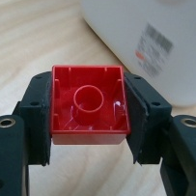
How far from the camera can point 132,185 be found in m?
0.147

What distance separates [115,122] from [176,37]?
71 mm

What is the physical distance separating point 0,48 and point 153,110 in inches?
6.99

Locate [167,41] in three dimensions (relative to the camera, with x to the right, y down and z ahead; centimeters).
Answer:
(4.5, -3.7, 14.2)

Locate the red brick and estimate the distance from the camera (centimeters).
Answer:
(88, 105), 10.9 centimeters

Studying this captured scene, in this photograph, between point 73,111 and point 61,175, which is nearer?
point 73,111

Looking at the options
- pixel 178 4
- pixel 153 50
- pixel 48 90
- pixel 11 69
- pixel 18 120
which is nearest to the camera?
pixel 18 120

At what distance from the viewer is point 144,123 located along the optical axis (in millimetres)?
83

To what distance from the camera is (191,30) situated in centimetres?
12.7

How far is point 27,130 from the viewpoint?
0.075 meters

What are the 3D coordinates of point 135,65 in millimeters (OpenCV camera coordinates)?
(31, -28, 182)

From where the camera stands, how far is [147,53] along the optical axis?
0.534ft

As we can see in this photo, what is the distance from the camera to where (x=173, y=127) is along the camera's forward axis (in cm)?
7.7

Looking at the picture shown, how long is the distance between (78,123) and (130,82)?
1.24 inches

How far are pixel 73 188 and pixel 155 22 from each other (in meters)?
0.123

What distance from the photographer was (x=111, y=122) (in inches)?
4.12

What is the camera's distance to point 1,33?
0.701ft

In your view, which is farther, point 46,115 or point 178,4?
point 178,4
